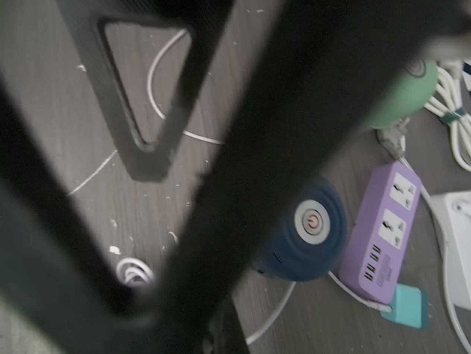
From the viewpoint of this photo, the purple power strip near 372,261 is 28 cm away.
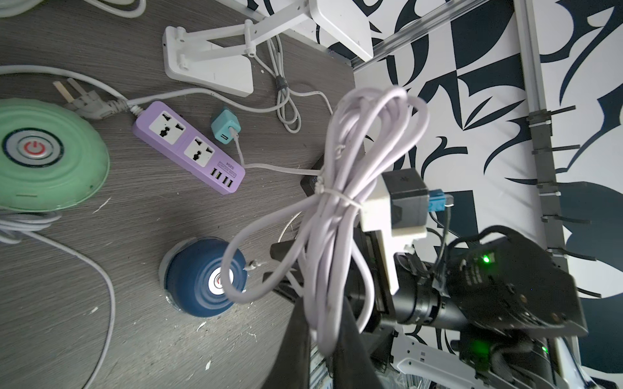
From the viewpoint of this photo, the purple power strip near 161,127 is 30 cm away.
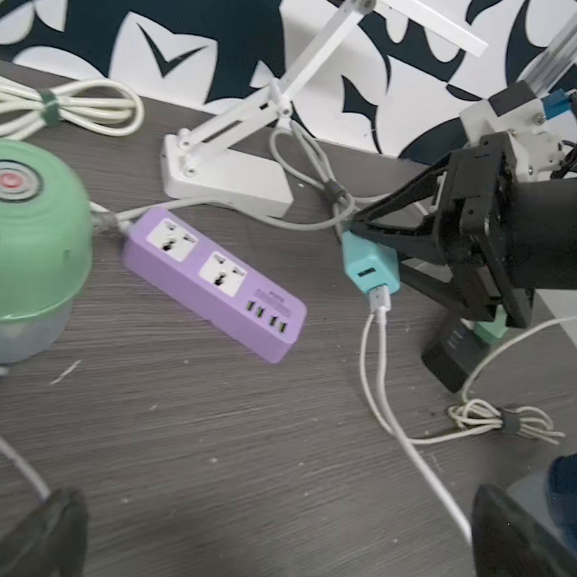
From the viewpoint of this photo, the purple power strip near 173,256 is 35 cm away.
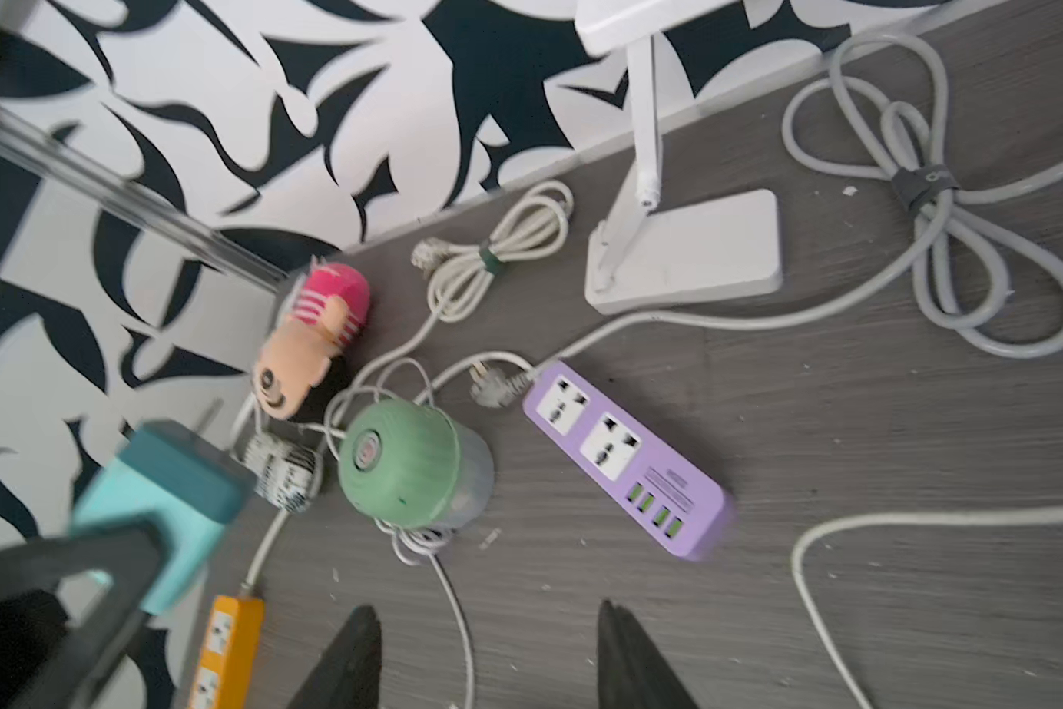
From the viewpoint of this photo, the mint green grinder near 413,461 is 36 cm away.
